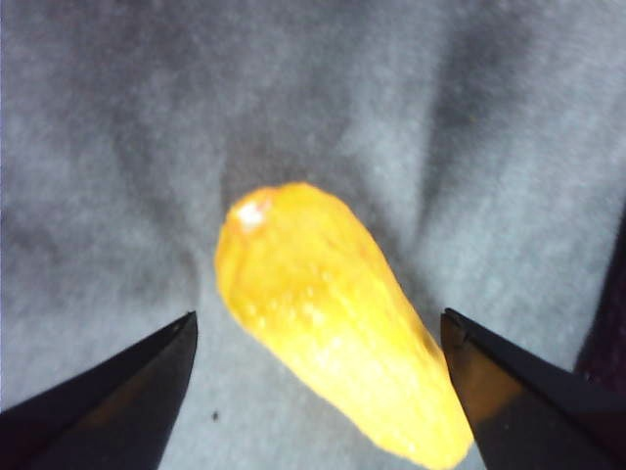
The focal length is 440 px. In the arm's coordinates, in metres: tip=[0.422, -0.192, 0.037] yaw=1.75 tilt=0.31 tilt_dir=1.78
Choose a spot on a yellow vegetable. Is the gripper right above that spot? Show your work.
Yellow vegetable: at (333, 363)
Spot straight below the gripper: (320, 325)
Offset right in the picture ≈ 0.000 m
Offset up in the picture ≈ -0.002 m
Picture right, in the arm's axes = (cos(yaw), sin(yaw)) = (cos(1.75), sin(1.75)) = (-0.178, 0.984)
Picture up, in the arm's axes = (-sin(yaw), cos(yaw)) = (-0.984, -0.178)
Move = offset right · picture right + offset up · picture up = 0.000 · (-0.178, 0.984) + (-0.002) · (-0.984, -0.178) = (0.002, 0.000) m
Target = tip + move = (0.422, -0.192) + (0.002, 0.000) = (0.424, -0.192) m
Distance to move = √(0.002² + 0.000²) = 0.002 m
Lined up (within 0.02 m)? 0.002 < 0.02, so yes
